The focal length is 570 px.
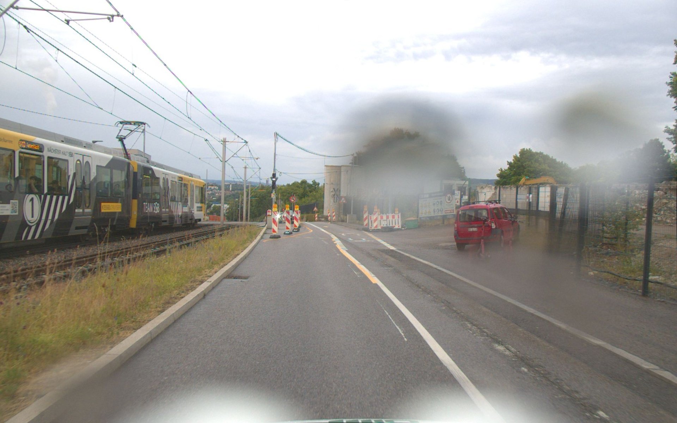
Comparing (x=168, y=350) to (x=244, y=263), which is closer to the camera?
(x=168, y=350)

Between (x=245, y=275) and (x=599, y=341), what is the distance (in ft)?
27.9

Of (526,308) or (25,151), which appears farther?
(25,151)

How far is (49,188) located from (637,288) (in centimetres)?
1655

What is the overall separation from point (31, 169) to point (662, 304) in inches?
828

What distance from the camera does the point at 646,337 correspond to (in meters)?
7.03

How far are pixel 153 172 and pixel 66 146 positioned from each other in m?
9.82

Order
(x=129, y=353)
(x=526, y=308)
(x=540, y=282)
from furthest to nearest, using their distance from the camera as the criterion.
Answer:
(x=540, y=282) > (x=526, y=308) > (x=129, y=353)

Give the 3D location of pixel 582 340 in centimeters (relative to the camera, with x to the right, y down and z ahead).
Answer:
(292, 155, 697)

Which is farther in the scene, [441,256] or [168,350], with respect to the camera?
[441,256]

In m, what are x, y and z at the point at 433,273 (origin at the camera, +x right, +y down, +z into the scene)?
(2.24, 1.55, 14.15)

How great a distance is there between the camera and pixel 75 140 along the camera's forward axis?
20.8 meters

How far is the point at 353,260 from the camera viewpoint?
57.8 feet

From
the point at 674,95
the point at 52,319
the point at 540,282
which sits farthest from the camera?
the point at 674,95

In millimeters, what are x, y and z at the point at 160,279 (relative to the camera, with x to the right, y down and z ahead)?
(-3373, 1248, 10478)

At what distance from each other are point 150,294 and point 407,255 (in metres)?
11.5

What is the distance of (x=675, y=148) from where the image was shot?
58.8m

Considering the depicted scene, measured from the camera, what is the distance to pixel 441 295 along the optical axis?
10497 mm

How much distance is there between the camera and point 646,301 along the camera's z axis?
9873 mm

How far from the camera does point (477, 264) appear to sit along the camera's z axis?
53.5 feet

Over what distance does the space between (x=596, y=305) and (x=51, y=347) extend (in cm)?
794

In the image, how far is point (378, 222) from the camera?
123 feet

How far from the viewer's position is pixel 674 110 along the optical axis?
62.5m
